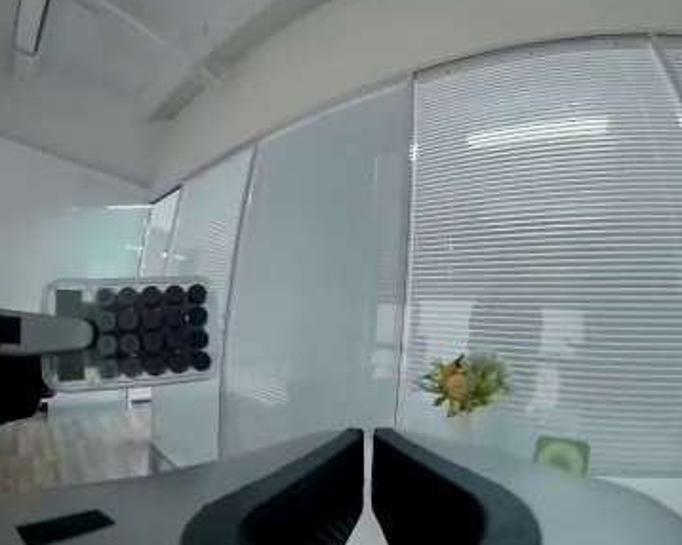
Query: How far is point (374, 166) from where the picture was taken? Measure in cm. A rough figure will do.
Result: 117 cm.
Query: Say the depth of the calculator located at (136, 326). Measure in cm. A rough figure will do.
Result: Its depth is about 23 cm.
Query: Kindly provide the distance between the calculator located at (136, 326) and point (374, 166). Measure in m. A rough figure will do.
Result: About 1.11 m apart.
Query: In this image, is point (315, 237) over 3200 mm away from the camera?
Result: No.
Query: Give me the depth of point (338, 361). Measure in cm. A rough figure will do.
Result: Approximately 110 cm.
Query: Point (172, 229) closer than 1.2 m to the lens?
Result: No.
